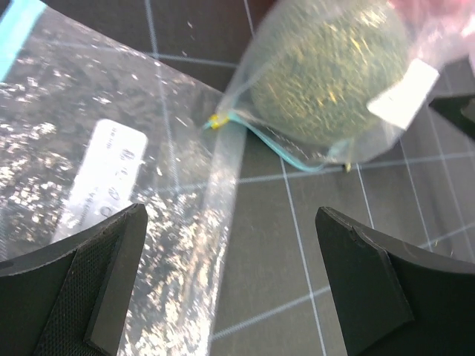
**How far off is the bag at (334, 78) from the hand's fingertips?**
4.3 inches

